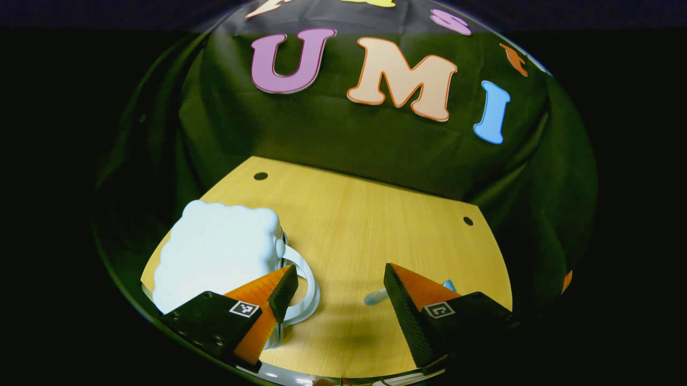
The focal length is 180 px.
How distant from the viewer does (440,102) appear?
0.405 m

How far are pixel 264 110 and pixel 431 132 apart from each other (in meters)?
0.586

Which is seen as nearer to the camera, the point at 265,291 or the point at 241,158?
the point at 265,291

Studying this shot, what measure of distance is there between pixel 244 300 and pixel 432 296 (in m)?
0.119

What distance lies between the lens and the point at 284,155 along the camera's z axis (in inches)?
24.80

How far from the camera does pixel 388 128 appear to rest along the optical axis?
1.657 feet

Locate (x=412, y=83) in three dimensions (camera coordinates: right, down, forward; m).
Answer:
(0.206, -0.382, 0.380)

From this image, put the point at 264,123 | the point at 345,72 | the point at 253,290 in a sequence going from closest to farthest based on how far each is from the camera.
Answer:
the point at 253,290, the point at 345,72, the point at 264,123

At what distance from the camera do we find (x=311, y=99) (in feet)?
1.527

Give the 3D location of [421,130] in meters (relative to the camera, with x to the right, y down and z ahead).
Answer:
(0.255, -0.246, 0.488)

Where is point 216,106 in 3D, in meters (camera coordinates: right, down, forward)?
(-0.531, -0.421, 0.477)

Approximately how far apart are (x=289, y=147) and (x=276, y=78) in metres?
0.303

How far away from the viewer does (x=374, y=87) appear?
16.25 inches

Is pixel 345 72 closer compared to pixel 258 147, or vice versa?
pixel 345 72

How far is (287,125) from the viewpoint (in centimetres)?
53.9

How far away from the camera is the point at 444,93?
380mm

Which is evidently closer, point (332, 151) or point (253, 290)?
point (253, 290)

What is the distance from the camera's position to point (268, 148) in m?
0.615

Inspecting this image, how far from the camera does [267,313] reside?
2.73 inches

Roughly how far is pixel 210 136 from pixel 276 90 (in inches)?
16.88

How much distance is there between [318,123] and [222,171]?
1.903 feet

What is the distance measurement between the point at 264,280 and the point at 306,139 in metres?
0.561

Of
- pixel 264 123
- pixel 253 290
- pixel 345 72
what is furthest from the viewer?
pixel 264 123
